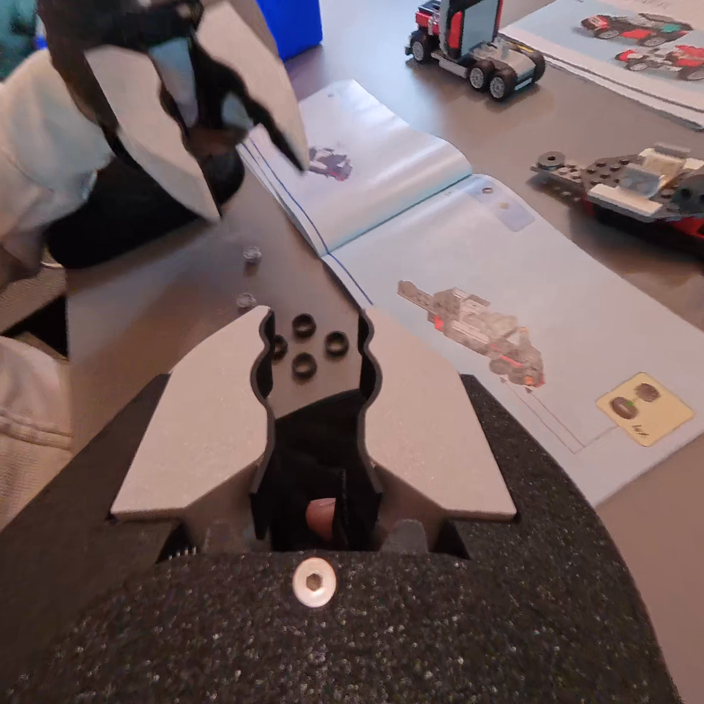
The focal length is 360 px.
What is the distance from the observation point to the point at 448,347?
7.99 inches

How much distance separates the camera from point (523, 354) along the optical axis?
0.196 m

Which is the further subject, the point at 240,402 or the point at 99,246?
the point at 99,246

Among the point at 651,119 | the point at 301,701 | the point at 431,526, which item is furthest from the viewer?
the point at 651,119

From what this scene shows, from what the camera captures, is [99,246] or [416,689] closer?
[416,689]

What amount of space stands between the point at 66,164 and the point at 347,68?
292 millimetres

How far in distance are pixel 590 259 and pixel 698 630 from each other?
0.551ft

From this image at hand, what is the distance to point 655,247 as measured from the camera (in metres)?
0.214

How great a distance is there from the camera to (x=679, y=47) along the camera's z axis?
0.287m

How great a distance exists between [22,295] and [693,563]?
0.560m

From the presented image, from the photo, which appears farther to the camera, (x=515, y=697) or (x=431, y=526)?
(x=431, y=526)

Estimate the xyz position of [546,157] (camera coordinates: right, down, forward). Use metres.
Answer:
(0.126, -0.129, 0.243)

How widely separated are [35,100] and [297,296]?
0.656ft

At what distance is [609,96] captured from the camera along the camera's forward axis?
0.277 metres

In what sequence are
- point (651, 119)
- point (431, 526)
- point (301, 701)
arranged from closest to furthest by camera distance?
1. point (301, 701)
2. point (431, 526)
3. point (651, 119)

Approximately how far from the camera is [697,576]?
0.149 meters

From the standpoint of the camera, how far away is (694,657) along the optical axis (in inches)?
5.47

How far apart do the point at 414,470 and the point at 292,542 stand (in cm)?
10.3

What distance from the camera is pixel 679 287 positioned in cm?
20.1

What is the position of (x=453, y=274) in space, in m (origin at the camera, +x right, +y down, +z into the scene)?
(0.060, -0.048, 0.223)

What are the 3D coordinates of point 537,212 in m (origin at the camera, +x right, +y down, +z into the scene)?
(0.118, -0.091, 0.238)

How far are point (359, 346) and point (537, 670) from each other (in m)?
0.094

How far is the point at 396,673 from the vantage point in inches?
1.77
